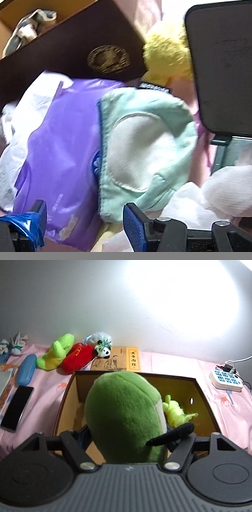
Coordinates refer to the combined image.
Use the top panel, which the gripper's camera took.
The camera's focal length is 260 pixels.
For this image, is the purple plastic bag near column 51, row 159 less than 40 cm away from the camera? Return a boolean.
True

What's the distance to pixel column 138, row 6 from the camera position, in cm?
27.1 cm

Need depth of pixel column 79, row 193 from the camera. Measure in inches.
8.1 in

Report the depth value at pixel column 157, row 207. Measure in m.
0.190 m

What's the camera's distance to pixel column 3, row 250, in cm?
6.5 cm

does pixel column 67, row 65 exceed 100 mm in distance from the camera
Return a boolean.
True

